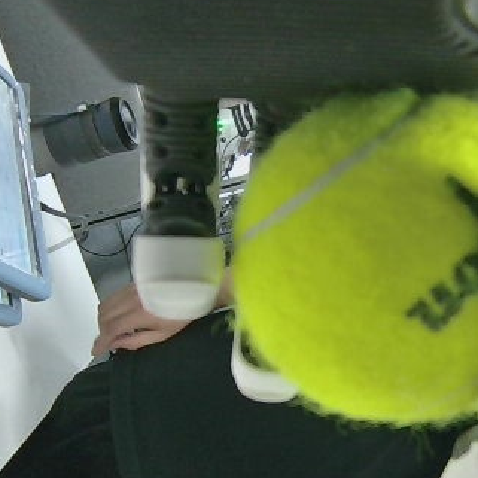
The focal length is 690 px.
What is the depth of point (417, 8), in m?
0.077
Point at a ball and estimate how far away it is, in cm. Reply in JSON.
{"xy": [373, 252], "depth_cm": 10.5}
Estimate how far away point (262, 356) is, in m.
0.129
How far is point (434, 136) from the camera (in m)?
0.102
